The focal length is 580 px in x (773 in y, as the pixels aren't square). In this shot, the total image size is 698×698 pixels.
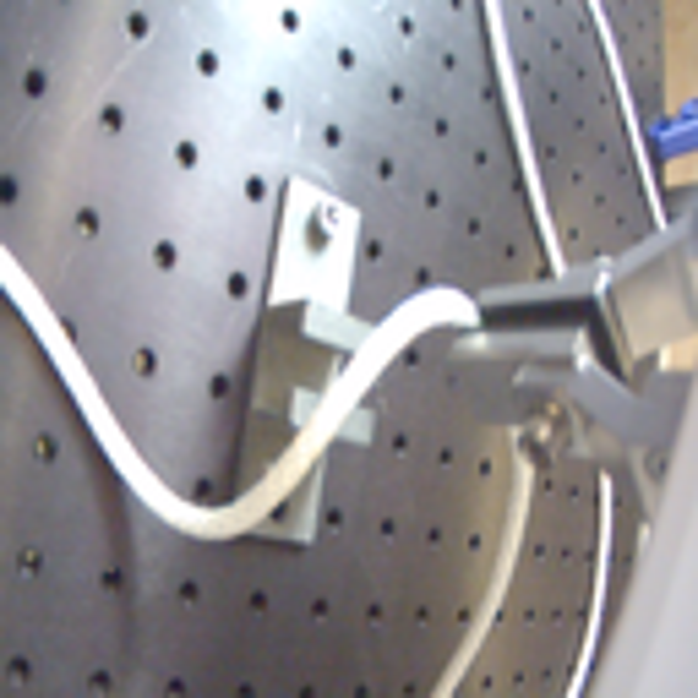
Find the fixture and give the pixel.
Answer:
[297, 340]

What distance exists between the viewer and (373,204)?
20.3cm

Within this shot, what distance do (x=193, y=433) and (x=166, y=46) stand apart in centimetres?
8.8

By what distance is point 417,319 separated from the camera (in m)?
0.124

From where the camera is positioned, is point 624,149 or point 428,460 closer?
point 428,460

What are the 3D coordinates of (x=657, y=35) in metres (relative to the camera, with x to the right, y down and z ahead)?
(0.220, -0.174, 0.354)

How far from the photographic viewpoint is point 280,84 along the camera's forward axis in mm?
181

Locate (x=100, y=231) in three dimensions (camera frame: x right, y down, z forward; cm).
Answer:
(-7.0, -2.5, 14.8)

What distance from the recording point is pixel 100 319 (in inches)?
5.84

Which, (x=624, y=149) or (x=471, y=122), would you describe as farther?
(x=624, y=149)

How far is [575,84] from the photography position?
0.284m

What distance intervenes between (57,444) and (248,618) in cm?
7.3

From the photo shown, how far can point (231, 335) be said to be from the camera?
172 millimetres

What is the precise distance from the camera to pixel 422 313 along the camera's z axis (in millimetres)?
124

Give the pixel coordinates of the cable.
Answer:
(368,351)

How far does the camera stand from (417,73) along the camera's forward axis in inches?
8.51

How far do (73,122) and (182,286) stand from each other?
4.8 cm

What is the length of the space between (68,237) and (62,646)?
0.086 metres

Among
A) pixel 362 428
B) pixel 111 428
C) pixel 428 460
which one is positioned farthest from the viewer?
pixel 428 460
